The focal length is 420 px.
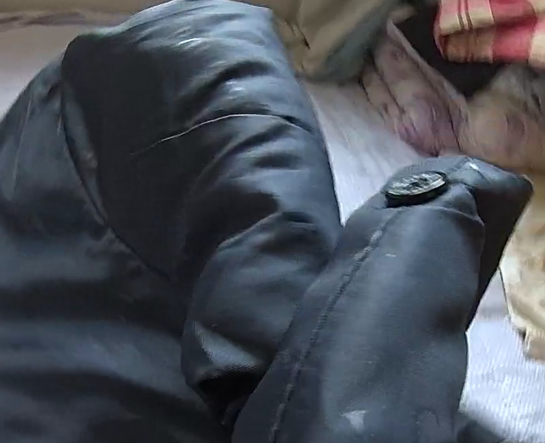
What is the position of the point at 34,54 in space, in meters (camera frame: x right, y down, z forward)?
(-0.400, -0.312, 0.599)

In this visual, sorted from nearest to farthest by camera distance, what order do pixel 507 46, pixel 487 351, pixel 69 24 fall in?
pixel 487 351 < pixel 507 46 < pixel 69 24

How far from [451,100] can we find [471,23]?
0.155m

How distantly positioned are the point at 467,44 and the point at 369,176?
270 mm

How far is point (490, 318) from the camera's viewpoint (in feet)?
1.374

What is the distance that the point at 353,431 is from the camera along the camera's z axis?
61 mm

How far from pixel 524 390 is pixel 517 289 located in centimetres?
13.5

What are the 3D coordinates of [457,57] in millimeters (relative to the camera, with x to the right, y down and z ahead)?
(269, -264, 562)

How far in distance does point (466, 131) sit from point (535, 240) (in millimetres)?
190

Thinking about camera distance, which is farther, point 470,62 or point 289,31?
point 289,31

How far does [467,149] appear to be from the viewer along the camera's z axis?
0.607 metres

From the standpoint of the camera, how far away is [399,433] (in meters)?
0.061

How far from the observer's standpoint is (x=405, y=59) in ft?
2.340

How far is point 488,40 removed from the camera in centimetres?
51.1

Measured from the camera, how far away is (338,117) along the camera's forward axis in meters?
0.649

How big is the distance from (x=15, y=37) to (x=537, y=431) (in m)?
0.993

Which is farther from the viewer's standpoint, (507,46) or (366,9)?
(366,9)

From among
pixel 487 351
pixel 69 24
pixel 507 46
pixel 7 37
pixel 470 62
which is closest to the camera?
pixel 487 351

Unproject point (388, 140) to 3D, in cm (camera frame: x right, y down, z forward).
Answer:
(18.0, -13.4, 64.3)

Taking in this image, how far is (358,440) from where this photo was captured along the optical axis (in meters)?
0.060

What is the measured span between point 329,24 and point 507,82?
380 mm

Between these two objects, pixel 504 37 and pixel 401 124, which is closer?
pixel 504 37

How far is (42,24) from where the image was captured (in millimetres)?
690
